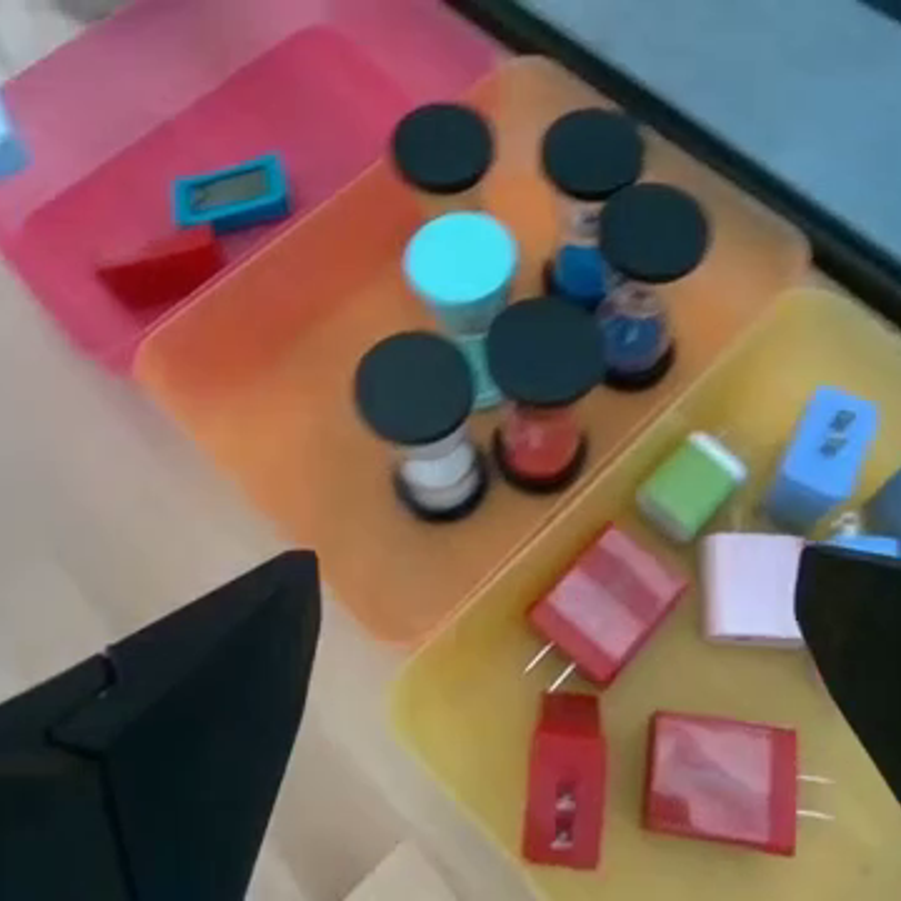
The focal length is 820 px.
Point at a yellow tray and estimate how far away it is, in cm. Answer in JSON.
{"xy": [444, 689], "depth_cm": 35.6}
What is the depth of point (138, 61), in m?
0.464
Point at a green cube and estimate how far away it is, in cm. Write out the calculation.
Position in the image: (689, 481)
Edge pixels: (657, 524), (727, 446)
Span in pixels = √((727 - 657)² + (524 - 446)²) = 105 px
Real span ≈ 4.6 cm
Distance from the camera = focal length × real span / span in pixels = 820 × 4.6 / 105 = 35.9 cm
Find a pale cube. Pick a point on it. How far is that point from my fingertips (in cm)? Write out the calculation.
Where the fingertips would meet: at (570, 588), depth ≈ 10.9 cm
Pale cube: at (754, 589), depth ≈ 33.8 cm
Forward = object depth - fingertip depth = 33.8 - 10.9 = 22.9 cm
Right of the fingertips ≈ 9.9 cm
Down from the fingertips ≈ 4.0 cm
Total distance = √(forward² + right² + down²) = √(22.9² + 9.9² + 4.0²) = 25.3 cm
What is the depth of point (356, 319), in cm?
43.3
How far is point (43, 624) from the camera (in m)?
0.379
